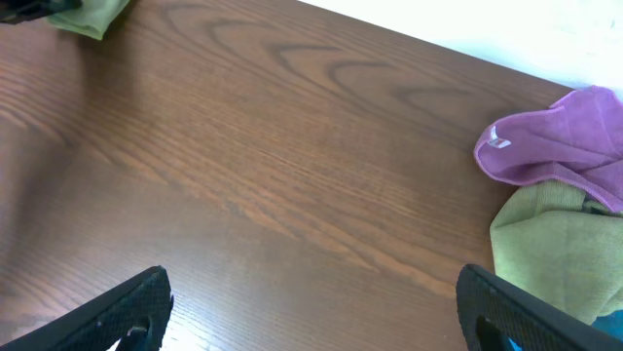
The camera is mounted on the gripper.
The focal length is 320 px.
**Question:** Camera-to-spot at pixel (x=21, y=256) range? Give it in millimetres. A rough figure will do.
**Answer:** 381mm

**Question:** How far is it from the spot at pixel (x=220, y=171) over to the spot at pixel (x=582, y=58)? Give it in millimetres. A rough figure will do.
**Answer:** 517mm

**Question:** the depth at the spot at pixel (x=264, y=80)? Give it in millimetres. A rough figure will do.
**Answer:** 461mm

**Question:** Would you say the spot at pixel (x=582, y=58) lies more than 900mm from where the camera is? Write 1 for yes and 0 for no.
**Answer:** 0

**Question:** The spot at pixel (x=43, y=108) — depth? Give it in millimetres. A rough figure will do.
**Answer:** 444mm

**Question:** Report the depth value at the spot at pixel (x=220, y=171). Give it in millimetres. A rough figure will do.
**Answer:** 417mm

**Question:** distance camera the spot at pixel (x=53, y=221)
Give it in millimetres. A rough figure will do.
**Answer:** 395mm

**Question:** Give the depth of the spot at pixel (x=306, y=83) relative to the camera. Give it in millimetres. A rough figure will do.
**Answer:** 460mm

